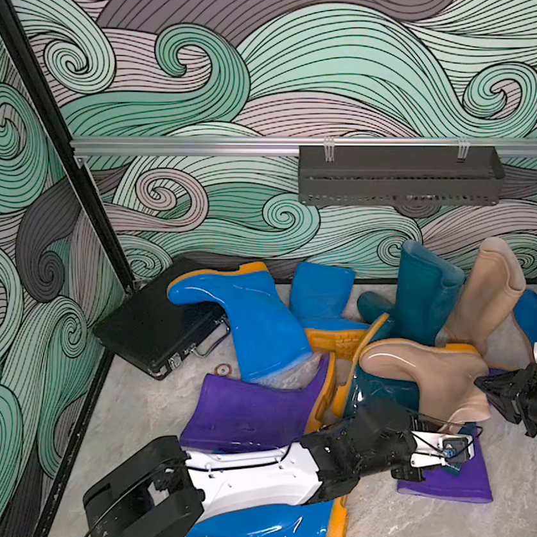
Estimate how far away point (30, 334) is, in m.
0.882
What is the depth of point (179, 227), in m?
1.165
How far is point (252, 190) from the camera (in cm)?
107.7
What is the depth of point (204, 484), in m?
0.470
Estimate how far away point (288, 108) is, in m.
0.945
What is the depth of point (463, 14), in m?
0.807
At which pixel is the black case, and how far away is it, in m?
(158, 333), 1.081 m
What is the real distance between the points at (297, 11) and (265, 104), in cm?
17.6
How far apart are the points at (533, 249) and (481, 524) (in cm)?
71.7
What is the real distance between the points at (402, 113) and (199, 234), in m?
0.554
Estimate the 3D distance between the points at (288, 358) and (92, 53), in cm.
68.7
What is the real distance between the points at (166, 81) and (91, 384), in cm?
68.0
